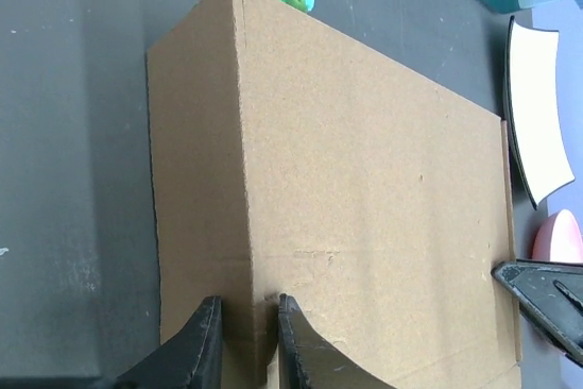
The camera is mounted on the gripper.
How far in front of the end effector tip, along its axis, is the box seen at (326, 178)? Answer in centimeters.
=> 4.6 centimeters or so.
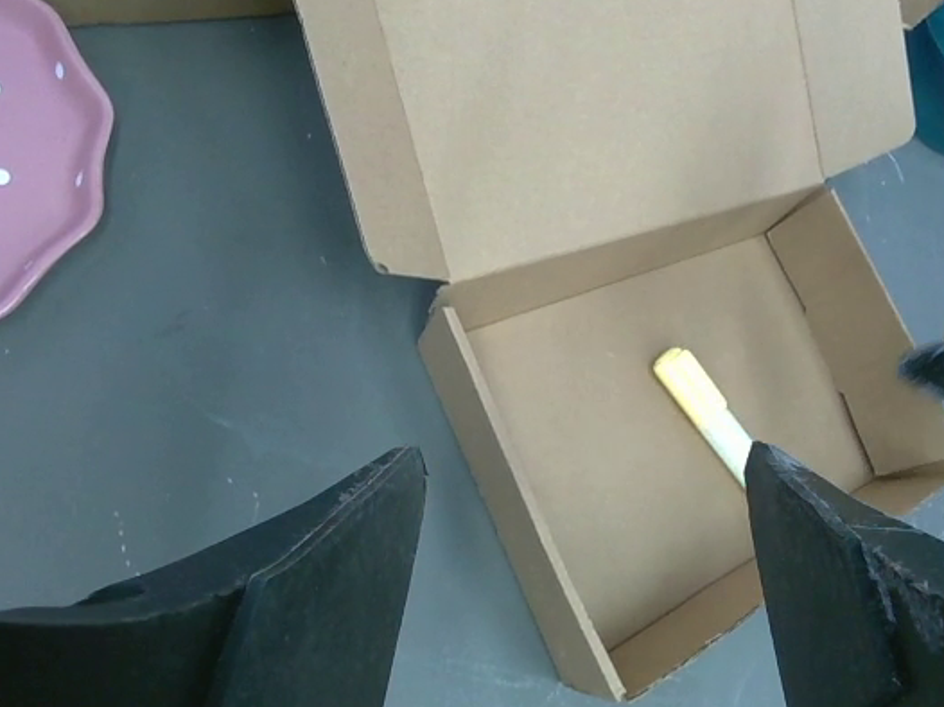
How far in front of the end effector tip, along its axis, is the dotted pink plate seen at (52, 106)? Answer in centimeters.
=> 19.7 centimeters or so.
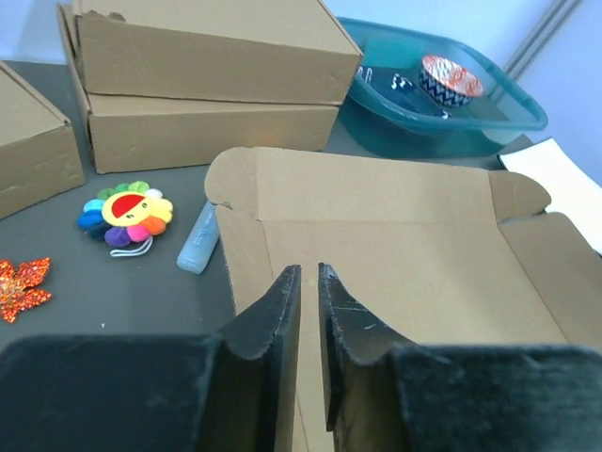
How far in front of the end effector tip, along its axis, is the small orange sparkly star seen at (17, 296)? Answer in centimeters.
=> 3.9 centimeters or so.
